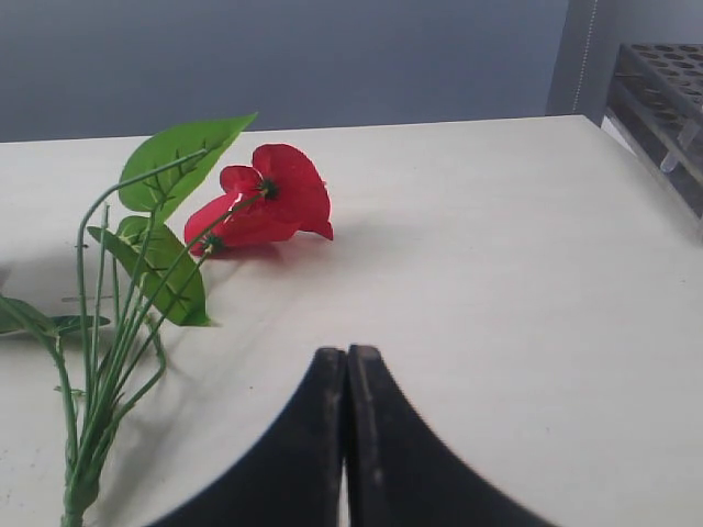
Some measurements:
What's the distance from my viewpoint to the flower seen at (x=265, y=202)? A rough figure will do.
Looks like 415 millimetres.
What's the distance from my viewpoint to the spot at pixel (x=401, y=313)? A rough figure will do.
Looks like 387 millimetres.
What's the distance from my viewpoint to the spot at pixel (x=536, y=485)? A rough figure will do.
Looks like 275 millimetres.
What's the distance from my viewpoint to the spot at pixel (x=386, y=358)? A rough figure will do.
Looks like 348 millimetres.
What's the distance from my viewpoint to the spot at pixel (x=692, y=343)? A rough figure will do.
Looks like 356 millimetres.
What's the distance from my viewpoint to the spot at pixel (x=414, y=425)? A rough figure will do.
Looks like 84 millimetres.
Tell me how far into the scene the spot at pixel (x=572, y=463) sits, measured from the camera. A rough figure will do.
Close to 286 millimetres.
